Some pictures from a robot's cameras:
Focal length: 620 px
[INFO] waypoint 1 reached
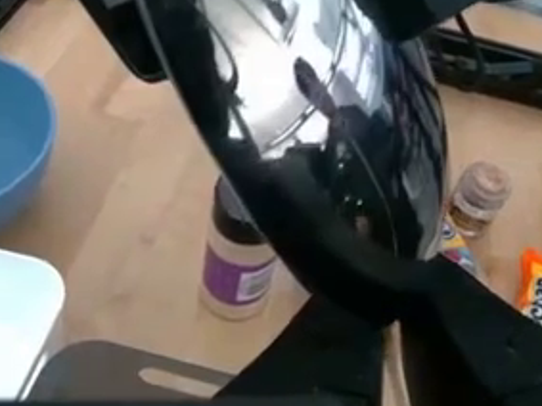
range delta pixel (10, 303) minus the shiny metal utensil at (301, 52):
28.6 centimeters
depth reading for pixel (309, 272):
8.3 centimeters
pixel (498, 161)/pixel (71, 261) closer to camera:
pixel (71, 261)
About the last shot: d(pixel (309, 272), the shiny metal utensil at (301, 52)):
3.0 centimeters
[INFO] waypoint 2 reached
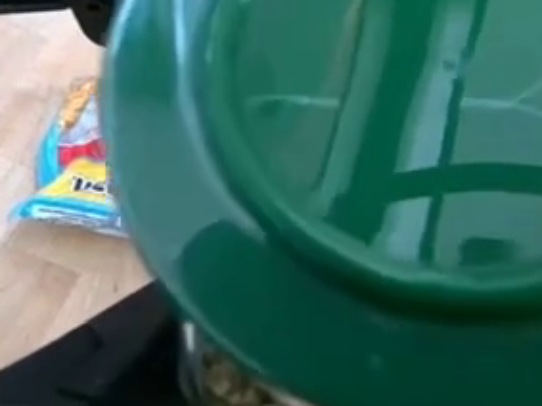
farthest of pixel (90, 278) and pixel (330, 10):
pixel (90, 278)
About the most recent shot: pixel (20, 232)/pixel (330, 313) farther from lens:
pixel (20, 232)
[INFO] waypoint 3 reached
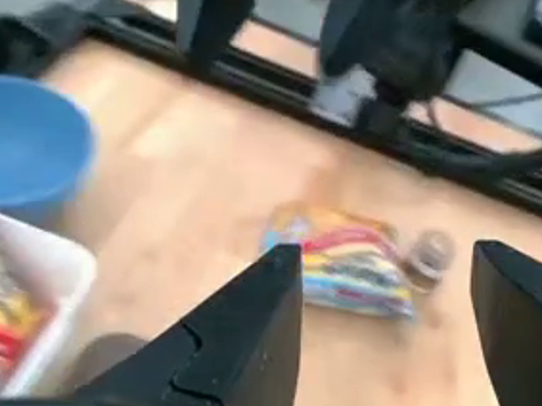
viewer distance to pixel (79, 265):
43.5 centimeters
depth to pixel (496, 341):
9.2 centimeters
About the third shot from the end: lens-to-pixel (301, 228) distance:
8.1 centimeters
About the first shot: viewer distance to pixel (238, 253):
36.9 centimeters
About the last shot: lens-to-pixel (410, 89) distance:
70.9 centimeters
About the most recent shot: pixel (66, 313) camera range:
40.5 centimeters
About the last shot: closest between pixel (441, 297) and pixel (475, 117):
pixel (441, 297)
